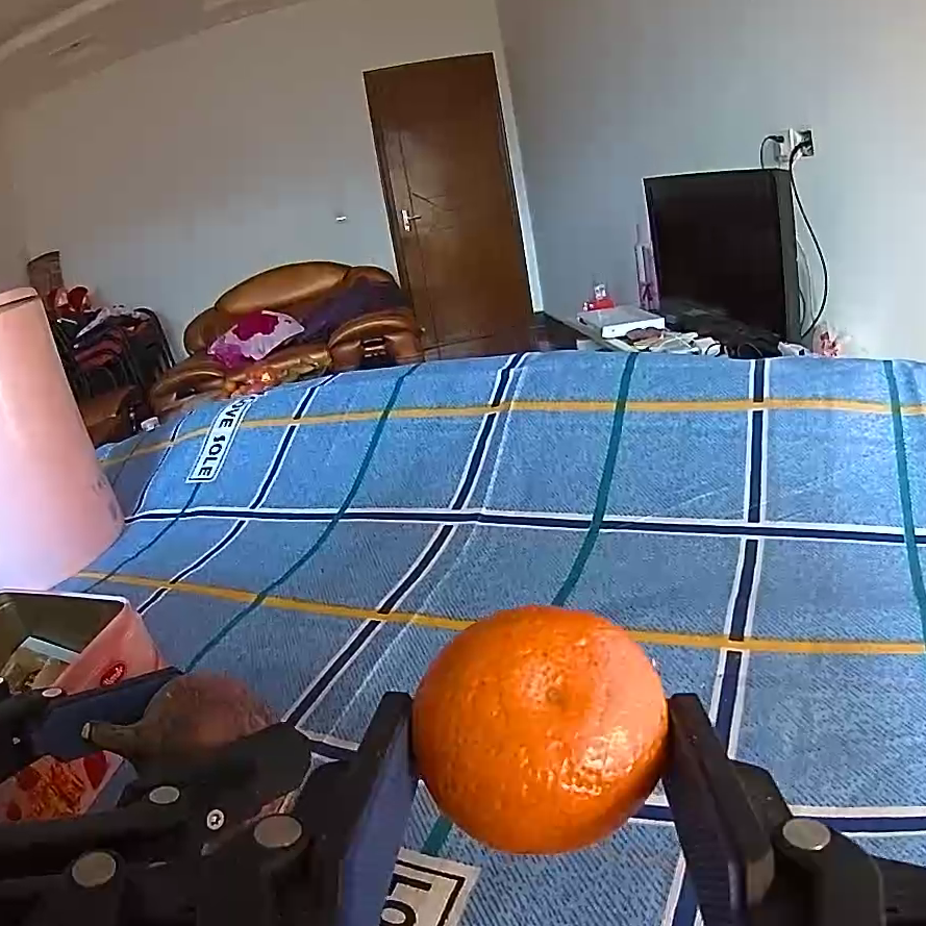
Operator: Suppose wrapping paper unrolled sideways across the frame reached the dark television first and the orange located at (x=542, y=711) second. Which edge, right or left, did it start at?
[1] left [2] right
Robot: 2
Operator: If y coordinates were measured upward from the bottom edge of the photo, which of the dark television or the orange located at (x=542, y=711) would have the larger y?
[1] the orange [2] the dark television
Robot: 2
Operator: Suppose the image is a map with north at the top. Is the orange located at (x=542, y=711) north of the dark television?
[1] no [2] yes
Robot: 1
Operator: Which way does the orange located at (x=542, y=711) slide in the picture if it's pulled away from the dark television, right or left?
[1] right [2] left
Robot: 2
